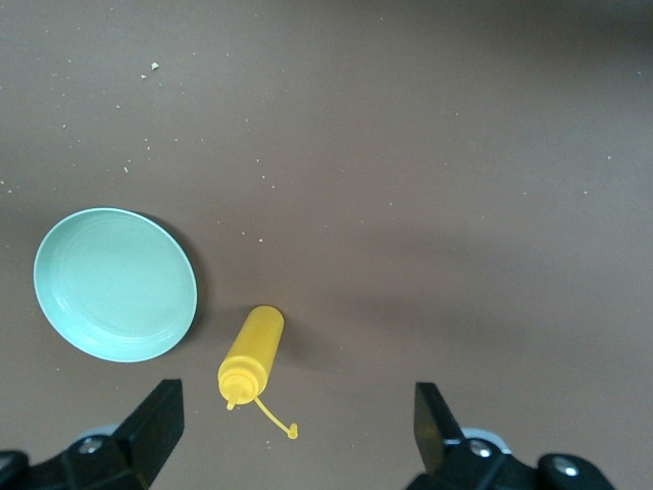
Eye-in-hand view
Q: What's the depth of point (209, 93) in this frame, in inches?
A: about 17.2 inches
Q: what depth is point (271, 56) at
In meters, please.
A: about 0.426 meters
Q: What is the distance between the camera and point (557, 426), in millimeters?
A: about 536 millimeters
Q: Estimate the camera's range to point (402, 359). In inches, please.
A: about 20.3 inches
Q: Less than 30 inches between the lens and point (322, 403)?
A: yep
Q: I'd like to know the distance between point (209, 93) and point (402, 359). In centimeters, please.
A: about 40.0 centimeters
